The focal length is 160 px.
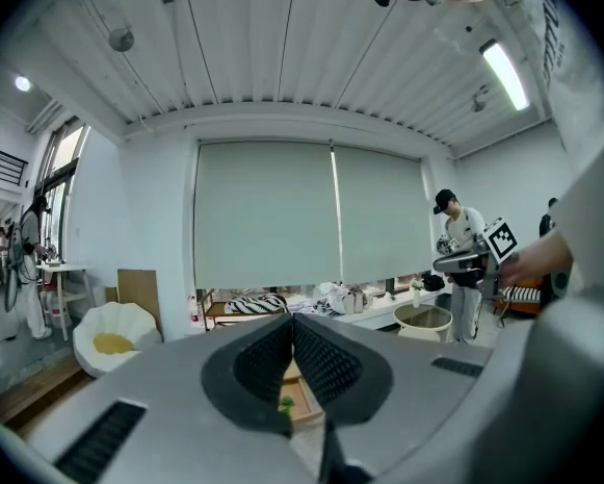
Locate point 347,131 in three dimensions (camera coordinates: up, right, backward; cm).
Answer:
(145.9, 62.4, -180.3)

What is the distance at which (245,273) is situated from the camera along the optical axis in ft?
5.46

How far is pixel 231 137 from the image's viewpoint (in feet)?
5.40

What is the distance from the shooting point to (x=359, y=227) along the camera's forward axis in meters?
1.96

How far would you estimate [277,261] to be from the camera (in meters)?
1.74

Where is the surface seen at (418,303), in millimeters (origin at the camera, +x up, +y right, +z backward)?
(-692, 1317, -1505)

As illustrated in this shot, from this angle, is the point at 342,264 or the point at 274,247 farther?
the point at 342,264

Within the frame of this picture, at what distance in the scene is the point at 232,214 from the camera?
164.7cm

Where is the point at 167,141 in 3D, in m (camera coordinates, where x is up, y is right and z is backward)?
(1.205, -1.576, -1.298)

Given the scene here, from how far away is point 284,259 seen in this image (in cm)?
175.3

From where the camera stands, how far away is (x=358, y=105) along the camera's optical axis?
160.8 cm

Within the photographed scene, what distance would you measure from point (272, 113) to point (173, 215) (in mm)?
1577

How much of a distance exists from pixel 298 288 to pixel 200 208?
157.1 cm

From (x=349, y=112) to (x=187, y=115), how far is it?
2.03 meters

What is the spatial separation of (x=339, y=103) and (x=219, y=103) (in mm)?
1454

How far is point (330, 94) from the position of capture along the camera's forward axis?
1440 millimetres

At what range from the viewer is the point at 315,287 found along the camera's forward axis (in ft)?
6.89

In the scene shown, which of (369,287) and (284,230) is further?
(369,287)

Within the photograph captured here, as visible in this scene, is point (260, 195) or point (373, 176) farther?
point (373, 176)

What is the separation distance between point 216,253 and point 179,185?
0.85 m

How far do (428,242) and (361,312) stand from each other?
1.73 metres
